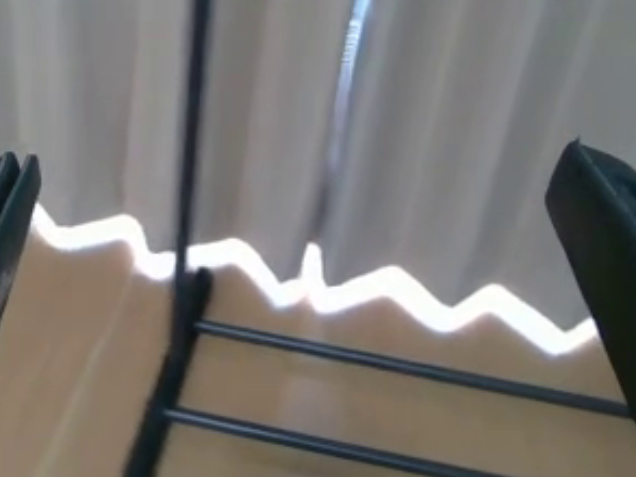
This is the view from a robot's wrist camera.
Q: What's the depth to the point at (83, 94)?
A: 101.0 cm
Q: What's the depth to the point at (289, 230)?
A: 111.2 cm
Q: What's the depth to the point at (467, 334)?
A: 118.1 cm
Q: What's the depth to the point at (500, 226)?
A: 106.1 cm
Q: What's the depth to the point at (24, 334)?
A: 106.0 cm
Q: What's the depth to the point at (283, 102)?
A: 97.2 cm
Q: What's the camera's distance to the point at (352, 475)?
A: 96.6 cm
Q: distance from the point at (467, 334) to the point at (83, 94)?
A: 71.1 cm
